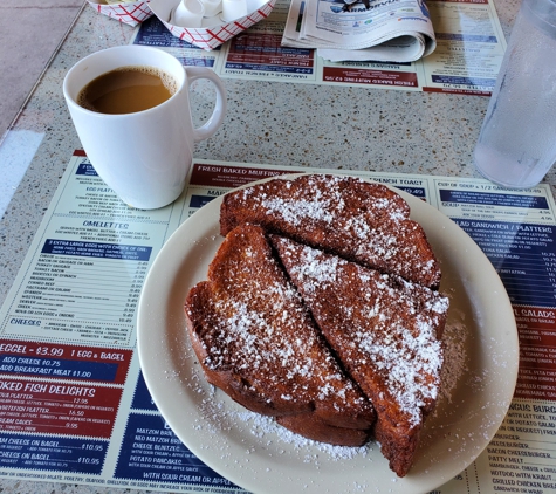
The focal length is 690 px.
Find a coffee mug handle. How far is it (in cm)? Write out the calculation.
Position in the image: (218, 104)
Endpoints: (205, 67), (212, 135)
Span in the image = sqrt((212 - 205)^2 + (135 - 67)^2) = 68 px
Actual span: about 4.5 cm
Distance from the camera = focal length * actual span / span in the image = 690 * 4.5 / 68 = 45.7 cm
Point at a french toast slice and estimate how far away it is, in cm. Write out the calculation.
Position in the image: (376, 338)
Endpoints: (285, 238), (423, 420)
Span in the image = sqrt((423 - 285)^2 + (420 - 238)^2) = 228 px
Actual span: about 12.3 cm
Distance from the camera = focal length * actual span / span in the image = 690 * 12.3 / 228 = 37.2 cm
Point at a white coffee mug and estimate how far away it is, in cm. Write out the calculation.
Position in the image: (144, 134)
Endpoints: (118, 47), (165, 205)
Span in the image = sqrt((165 - 118)^2 + (205 - 47)^2) = 165 px
Actual span: about 10.1 cm
Distance from the camera = focal length * actual span / span in the image = 690 * 10.1 / 165 = 42.2 cm
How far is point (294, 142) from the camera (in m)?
0.52
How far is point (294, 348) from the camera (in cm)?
36.8
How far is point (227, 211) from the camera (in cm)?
42.2
